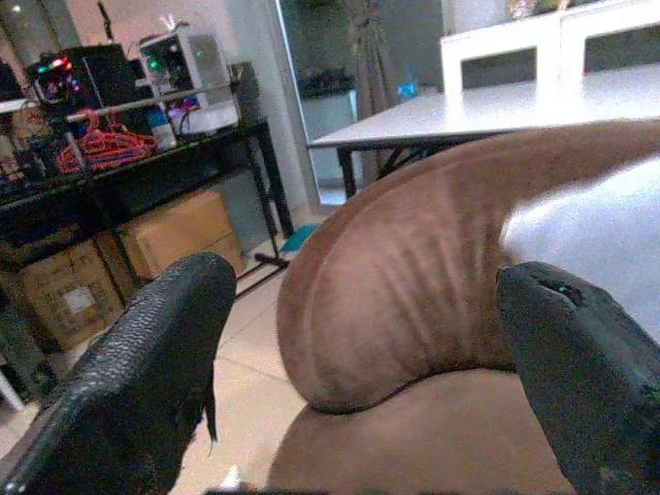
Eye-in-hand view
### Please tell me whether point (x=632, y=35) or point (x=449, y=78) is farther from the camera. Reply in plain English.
Point (x=449, y=78) is the more distant one.

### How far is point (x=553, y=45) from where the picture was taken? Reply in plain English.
The camera is 45.7 inches from point (x=553, y=45).

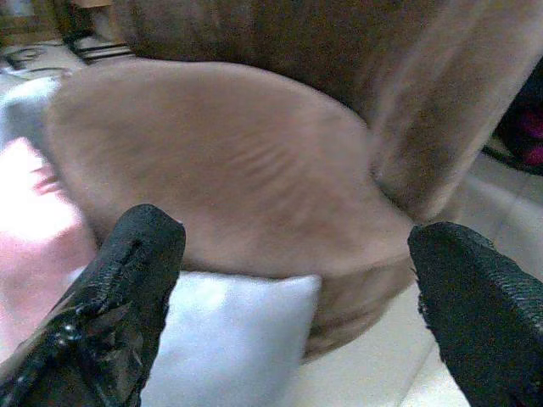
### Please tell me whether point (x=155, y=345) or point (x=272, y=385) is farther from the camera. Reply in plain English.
Point (x=272, y=385) is the more distant one.

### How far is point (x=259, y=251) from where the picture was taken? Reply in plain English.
The camera is 15.7 inches from point (x=259, y=251).

